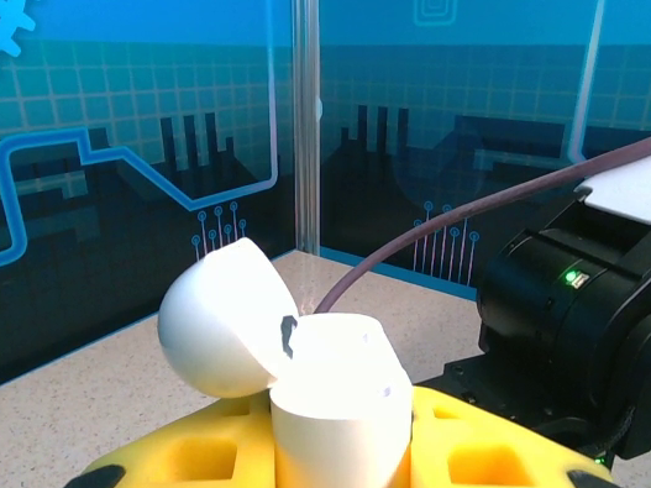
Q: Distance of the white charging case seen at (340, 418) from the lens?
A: about 2.4 inches
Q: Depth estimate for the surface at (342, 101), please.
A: about 36.3 inches
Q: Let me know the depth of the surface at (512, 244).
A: about 8.6 inches
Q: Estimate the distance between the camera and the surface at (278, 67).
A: about 35.4 inches
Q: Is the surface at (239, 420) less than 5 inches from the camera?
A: yes
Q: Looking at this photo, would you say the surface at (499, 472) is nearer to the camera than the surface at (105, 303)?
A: yes
